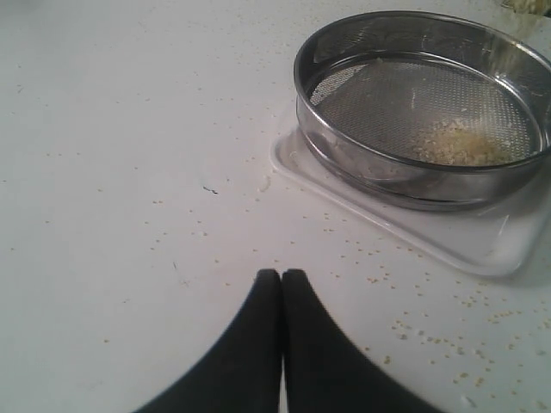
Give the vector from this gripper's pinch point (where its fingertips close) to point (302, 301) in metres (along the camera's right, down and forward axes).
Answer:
(0.005, -0.006, -0.024)

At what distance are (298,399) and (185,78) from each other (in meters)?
0.41

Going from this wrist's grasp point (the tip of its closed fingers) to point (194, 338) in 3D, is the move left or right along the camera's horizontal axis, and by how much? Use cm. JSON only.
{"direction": "left", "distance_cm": 4.6}

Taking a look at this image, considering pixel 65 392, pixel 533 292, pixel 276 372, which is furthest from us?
pixel 533 292

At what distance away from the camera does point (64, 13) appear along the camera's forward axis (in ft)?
1.83

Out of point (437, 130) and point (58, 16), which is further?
point (58, 16)

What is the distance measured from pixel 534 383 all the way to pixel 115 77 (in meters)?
0.43

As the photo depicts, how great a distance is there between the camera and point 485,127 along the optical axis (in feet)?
1.15

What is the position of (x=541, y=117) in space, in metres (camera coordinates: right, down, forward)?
(0.210, -0.055, 0.336)

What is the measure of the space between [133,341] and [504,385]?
0.19m

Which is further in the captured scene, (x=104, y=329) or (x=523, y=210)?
(x=523, y=210)

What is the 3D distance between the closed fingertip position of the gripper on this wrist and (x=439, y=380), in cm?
14.4

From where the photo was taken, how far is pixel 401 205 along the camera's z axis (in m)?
0.30

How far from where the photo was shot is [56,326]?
24.2 cm

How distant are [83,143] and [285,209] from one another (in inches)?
7.39

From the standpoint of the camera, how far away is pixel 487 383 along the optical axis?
0.710ft

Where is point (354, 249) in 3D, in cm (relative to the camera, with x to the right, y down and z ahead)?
(5.3, 4.1, 27.9)

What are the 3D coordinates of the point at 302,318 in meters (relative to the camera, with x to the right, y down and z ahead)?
(0.006, 0.027, 0.088)

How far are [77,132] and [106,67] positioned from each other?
113mm

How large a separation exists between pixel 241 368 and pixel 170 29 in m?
0.51

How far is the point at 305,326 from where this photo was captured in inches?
3.35

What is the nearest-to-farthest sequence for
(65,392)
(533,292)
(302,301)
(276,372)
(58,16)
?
(276,372) → (302,301) → (65,392) → (533,292) → (58,16)

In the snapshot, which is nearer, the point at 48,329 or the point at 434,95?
the point at 48,329

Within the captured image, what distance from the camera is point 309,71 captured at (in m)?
0.36

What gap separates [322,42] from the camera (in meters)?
0.36

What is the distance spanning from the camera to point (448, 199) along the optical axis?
28.1cm

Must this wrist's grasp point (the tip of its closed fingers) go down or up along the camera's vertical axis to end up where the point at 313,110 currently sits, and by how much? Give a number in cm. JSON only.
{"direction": "up", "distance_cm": 8.6}
